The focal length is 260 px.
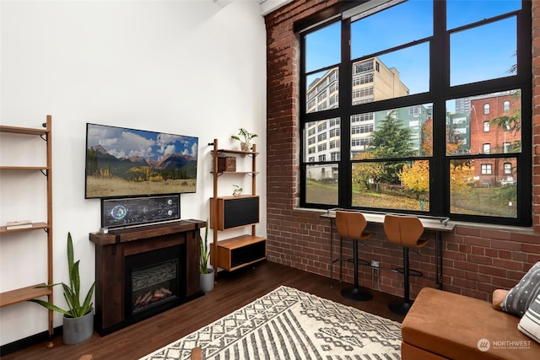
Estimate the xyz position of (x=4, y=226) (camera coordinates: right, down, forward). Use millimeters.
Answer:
(-2302, 403, 2287)

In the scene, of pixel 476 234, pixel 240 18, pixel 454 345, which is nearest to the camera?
pixel 454 345

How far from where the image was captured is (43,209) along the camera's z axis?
2.53m

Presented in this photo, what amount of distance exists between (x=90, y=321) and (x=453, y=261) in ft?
12.9

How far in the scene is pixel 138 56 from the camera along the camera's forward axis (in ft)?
10.5

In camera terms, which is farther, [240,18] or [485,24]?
[240,18]

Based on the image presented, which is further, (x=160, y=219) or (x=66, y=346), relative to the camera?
(x=160, y=219)

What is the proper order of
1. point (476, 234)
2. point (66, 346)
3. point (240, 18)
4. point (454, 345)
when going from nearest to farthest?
point (454, 345)
point (66, 346)
point (476, 234)
point (240, 18)

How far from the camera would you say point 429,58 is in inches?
135

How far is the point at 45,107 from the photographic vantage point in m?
2.52

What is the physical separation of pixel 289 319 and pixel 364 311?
90cm

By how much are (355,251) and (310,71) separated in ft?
10.3

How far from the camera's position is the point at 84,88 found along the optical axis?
9.09 ft

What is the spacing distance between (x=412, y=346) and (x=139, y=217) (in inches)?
116

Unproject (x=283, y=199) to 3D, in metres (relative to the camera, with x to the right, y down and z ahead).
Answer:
(0.23, 0.35, 4.70)

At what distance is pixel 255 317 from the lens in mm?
2861

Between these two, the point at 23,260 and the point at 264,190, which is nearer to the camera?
the point at 23,260

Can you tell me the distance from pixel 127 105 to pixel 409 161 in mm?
3670

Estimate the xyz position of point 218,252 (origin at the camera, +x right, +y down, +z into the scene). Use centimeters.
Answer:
(-78, 109, 396)

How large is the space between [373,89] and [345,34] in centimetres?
106

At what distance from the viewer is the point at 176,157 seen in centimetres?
349

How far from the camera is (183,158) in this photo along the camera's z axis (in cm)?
357

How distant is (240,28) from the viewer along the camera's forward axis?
4.44 m
